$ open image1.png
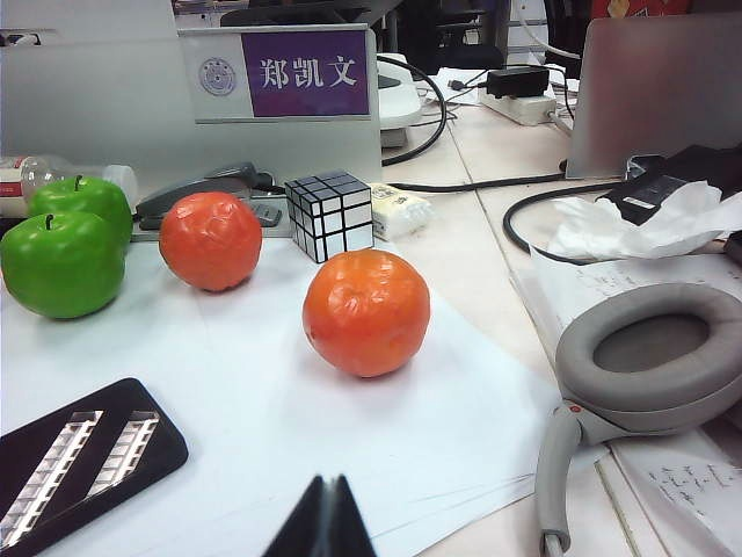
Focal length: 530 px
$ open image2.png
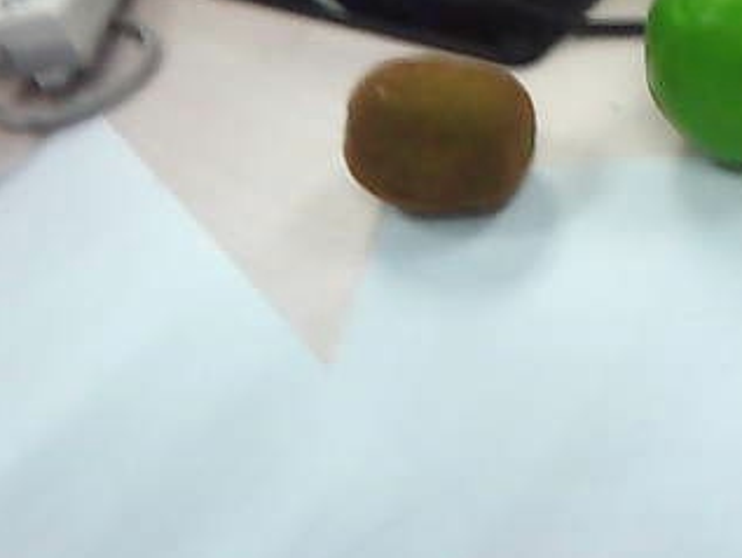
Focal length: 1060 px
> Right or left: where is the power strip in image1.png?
Right.
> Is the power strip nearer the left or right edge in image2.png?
Left.
